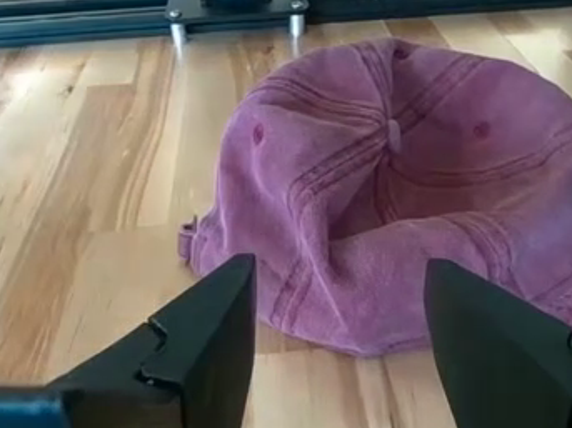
1. Identify whichever of pixel (484,59) and pixel (487,262) lies farther from the camera.
pixel (484,59)
2. Looking at this photo, what's the depth of pixel (200,212)? Roughly is fine.
31 cm
3. between pixel (426,14) and pixel (377,288) which is further from camera
pixel (426,14)
4. Camera distance of pixel (292,398)? Roughly is fine.
22 cm
5. What is the depth value of pixel (257,373)? Roughly is fine.
23 cm
6. Distance between pixel (426,14) and pixel (377,288) please
Roughly is fine.
37 cm
7. Kindly provide the distance between pixel (257,373) and pixel (487,262). Roughly is fine.
11 cm
